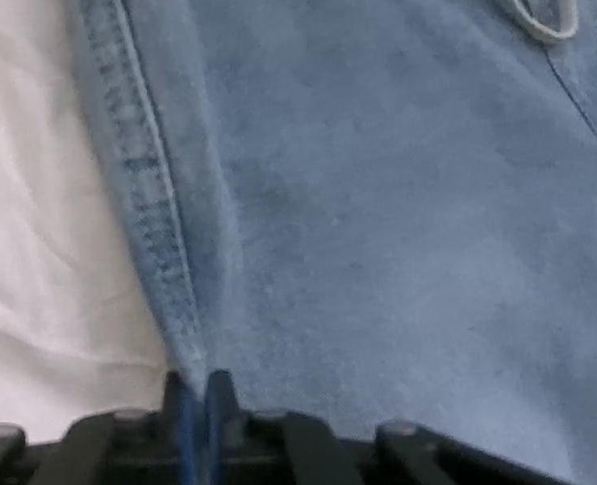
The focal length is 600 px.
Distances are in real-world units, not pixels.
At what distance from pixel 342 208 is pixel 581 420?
0.17 metres

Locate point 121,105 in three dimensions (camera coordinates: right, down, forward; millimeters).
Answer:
(-48, -38, 156)

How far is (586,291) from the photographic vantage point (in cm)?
26.5

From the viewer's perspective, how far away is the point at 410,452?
0.09 metres

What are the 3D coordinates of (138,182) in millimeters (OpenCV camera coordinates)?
(-43, -16, 157)

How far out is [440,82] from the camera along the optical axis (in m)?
0.24

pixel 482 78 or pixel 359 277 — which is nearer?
pixel 359 277

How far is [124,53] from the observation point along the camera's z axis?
155mm

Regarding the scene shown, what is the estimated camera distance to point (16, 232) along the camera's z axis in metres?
0.15

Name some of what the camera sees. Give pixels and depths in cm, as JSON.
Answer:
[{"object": "jeans", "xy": [398, 128], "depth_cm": 22.3}]

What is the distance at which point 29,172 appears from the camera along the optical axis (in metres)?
0.15

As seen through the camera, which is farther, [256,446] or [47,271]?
[47,271]

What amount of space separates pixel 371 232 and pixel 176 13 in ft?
0.32

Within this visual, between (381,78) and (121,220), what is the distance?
11.8 cm

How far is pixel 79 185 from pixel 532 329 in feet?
0.62

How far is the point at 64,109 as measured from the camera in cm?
15.8

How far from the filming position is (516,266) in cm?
24.4

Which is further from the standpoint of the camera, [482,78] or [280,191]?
[482,78]
